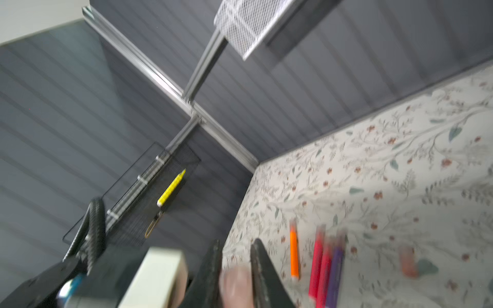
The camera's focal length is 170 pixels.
Measuring x from the photo's centre, increasing to the left, is the purple pen at (x=338, y=257)'s horizontal error negative or positive?
negative
If the purple pen at (x=338, y=257) is the target, which direction of camera turn would correct the aim, left or right?
right
